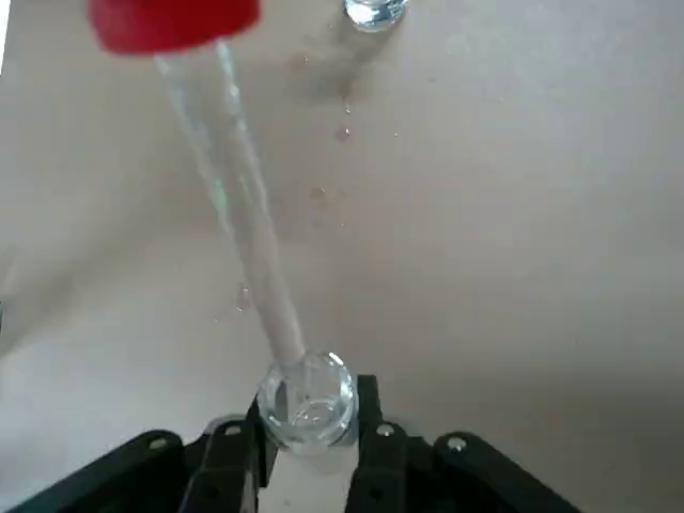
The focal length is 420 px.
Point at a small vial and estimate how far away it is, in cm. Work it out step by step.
Position in the image: (307, 398)
Edge pixels: (263, 419), (354, 389)
Size in pixels = √((354 - 263)² + (419 - 389)²) = 96 px
Physical size ≈ 3.0 cm
Distance from the camera = focal length × physical size / size in pixels = 420 × 3.0 / 96 = 13.1 cm
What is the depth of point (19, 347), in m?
0.38
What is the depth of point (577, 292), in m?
0.31
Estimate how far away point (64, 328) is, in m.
0.38
